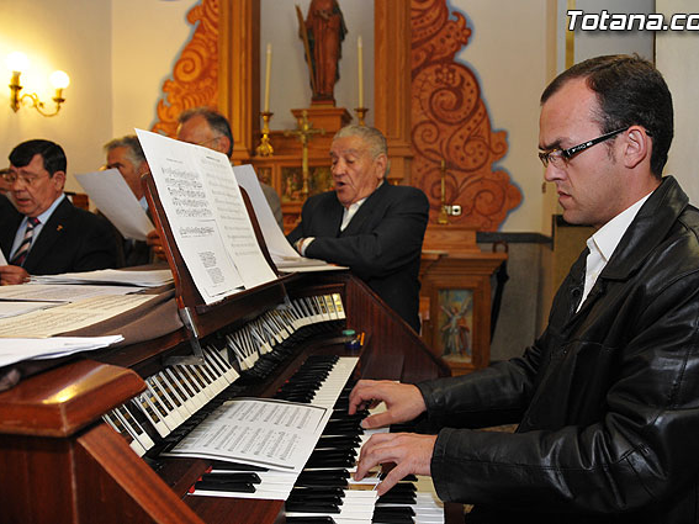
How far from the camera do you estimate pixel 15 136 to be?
5.66m

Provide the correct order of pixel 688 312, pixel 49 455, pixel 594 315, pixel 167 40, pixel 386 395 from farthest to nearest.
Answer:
pixel 167 40
pixel 386 395
pixel 594 315
pixel 688 312
pixel 49 455

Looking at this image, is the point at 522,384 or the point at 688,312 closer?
the point at 688,312

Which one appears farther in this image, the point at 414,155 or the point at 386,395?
the point at 414,155

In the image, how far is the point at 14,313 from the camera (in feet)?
3.86

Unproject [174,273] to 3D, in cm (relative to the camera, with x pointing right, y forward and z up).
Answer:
(-36, 129, -2)

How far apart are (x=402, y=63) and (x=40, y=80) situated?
11.3 ft

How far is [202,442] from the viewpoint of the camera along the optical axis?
4.23ft

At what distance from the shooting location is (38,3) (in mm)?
5940

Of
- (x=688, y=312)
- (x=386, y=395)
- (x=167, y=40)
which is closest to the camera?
(x=688, y=312)

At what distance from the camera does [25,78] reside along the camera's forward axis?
226 inches

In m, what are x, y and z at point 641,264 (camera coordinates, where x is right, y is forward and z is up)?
(0.61, 1.32, -0.01)

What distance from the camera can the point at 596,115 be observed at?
1.46 metres

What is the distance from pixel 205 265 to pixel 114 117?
643 cm

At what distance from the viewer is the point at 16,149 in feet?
11.3

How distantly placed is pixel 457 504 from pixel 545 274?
4647 mm

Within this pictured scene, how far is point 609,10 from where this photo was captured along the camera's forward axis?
4.17 m

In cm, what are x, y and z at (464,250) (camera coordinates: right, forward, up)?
(106, 589, 10)

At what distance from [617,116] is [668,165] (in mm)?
1638

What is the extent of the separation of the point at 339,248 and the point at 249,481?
1.80m

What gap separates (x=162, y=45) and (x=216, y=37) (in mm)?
666

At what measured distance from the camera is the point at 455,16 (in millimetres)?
6436
